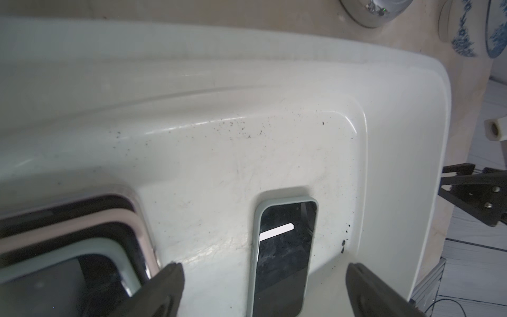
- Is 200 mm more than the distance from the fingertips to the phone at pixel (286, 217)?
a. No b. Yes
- b.
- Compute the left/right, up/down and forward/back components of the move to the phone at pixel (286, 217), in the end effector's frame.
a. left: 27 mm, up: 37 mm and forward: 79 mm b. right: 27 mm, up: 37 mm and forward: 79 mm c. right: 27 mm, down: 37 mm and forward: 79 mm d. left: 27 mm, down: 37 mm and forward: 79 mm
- c.
